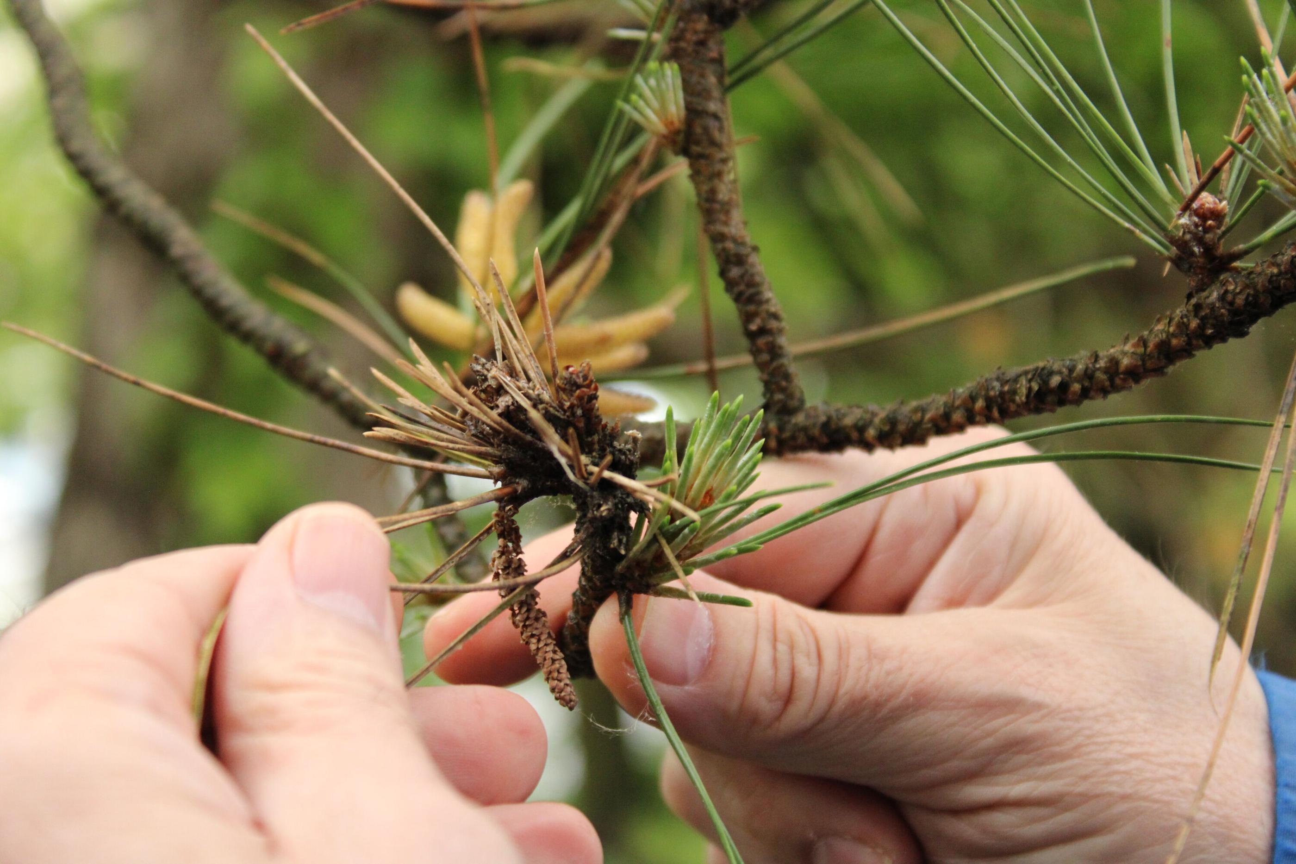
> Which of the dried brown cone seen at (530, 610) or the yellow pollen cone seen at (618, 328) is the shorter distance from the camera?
That would be the dried brown cone.
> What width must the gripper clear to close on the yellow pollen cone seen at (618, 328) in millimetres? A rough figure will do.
I'd say 6mm.
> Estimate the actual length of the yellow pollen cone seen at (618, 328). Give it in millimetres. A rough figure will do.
26mm end to end.
